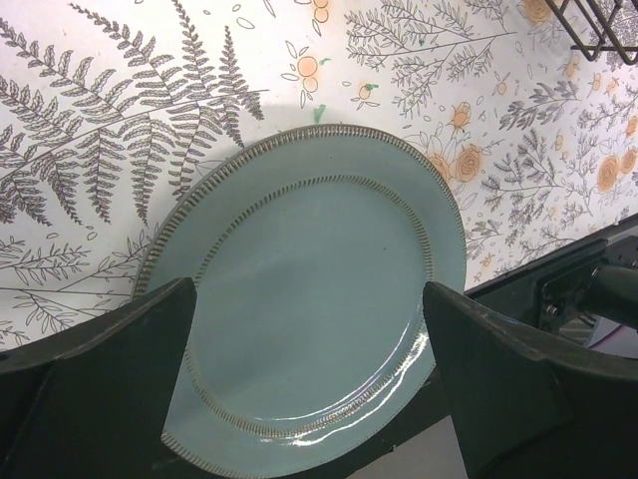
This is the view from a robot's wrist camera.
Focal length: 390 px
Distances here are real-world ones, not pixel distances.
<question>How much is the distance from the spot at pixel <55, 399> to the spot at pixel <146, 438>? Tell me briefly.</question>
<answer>approx 4.6 centimetres</answer>
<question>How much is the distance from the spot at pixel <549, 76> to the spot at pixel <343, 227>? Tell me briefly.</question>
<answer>approx 24.6 centimetres</answer>
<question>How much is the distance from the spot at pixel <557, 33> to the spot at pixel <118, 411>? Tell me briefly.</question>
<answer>approx 40.0 centimetres</answer>
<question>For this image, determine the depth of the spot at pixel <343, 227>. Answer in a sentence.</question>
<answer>It's about 23.4 centimetres away.</answer>
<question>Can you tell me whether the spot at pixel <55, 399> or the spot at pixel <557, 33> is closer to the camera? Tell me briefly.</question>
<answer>The spot at pixel <55, 399>.</answer>
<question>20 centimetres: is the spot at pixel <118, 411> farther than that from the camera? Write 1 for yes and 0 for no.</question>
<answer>0</answer>
